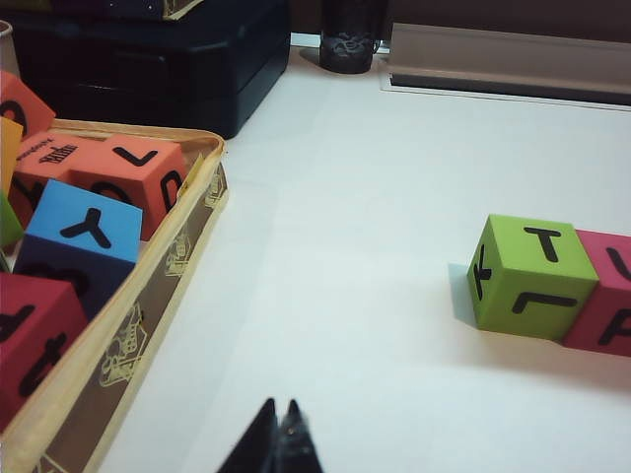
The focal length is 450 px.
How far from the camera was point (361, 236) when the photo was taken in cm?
33.3

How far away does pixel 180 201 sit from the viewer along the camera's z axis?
27.5 cm

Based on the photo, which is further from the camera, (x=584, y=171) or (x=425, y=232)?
(x=584, y=171)

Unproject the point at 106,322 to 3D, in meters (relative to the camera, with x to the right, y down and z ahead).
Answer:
(-0.095, 0.037, 0.196)

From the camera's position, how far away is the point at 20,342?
180mm

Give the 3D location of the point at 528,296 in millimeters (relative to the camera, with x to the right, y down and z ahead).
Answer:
(112, 32, 246)

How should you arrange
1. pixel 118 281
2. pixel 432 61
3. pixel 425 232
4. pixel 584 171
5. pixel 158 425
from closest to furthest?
pixel 158 425 < pixel 118 281 < pixel 425 232 < pixel 584 171 < pixel 432 61

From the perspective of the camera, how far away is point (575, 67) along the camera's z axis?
0.64 metres

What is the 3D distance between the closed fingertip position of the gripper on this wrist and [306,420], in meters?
0.13

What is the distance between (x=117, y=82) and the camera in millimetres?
395

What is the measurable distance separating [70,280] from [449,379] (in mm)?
202

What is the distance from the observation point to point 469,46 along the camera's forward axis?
2.085ft

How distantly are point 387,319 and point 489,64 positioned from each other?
1.712 ft

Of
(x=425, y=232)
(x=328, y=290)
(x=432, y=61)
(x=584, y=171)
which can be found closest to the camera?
(x=328, y=290)

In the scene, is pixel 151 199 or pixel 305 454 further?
pixel 151 199

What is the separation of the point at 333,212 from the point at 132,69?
0.21 metres

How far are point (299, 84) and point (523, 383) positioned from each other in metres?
0.45

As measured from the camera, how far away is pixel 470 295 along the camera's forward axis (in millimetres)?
289

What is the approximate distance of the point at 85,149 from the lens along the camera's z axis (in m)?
0.30

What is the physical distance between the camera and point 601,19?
0.63 metres

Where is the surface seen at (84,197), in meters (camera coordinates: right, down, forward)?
(-0.131, -0.022, 0.246)

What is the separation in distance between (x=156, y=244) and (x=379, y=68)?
497mm

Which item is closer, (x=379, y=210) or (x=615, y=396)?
(x=615, y=396)

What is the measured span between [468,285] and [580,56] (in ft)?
1.70

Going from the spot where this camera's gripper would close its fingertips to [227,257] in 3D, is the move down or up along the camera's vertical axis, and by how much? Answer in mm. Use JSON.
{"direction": "up", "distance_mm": 24}

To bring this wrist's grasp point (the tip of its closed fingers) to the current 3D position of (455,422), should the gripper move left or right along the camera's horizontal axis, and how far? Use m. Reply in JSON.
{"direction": "right", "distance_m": 0.073}

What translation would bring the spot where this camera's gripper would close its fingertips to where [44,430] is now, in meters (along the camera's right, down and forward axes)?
(-0.088, 0.030, 0.062)
